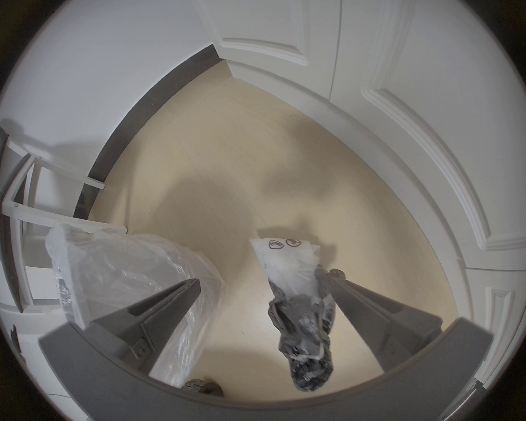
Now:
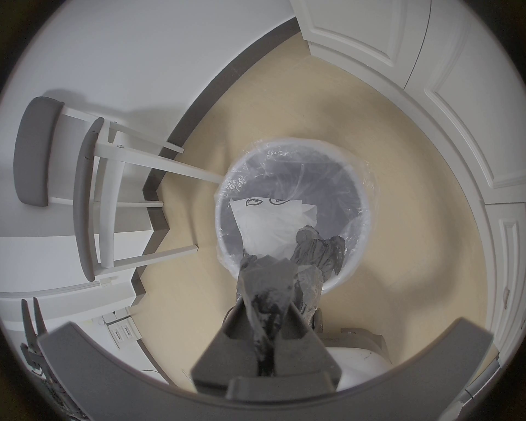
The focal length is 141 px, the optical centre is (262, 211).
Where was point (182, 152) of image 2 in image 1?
[102, 188]
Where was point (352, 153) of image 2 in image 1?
[246, 208]
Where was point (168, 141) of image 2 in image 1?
[90, 176]
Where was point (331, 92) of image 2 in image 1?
[239, 120]
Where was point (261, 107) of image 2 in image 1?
[164, 144]
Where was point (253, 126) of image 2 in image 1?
[152, 166]
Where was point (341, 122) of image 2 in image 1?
[239, 161]
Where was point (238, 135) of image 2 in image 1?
[139, 177]
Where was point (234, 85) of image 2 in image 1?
[155, 116]
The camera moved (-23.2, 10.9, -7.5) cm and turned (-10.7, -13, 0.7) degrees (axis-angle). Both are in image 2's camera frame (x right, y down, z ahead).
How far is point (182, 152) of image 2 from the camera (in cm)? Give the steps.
Same point in image 1: (102, 188)
Lens distortion: too large to triangulate
Estimated depth ≈ 64.9 cm
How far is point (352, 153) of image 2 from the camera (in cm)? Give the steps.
Same point in image 1: (246, 208)
Lens distortion: too large to triangulate
Estimated depth ≈ 35.3 cm
